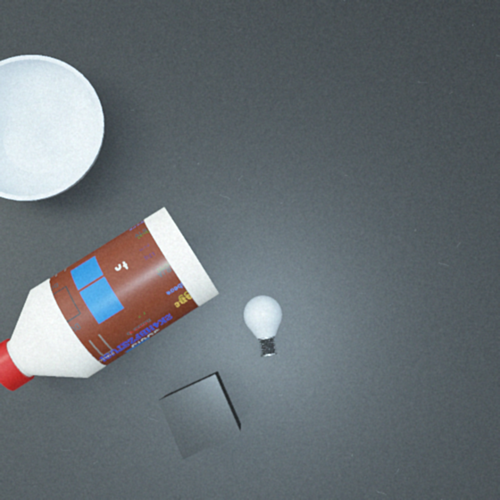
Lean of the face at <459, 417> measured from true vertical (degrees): 90
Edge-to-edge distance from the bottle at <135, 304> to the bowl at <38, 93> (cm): 4.8
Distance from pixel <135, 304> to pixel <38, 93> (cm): 18.1
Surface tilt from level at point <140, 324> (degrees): 50
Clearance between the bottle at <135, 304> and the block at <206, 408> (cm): 3.6
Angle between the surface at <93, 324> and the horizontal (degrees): 19
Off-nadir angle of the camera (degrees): 8
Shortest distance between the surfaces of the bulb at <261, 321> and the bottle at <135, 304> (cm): 2.1
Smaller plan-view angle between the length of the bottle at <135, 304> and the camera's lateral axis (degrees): 33
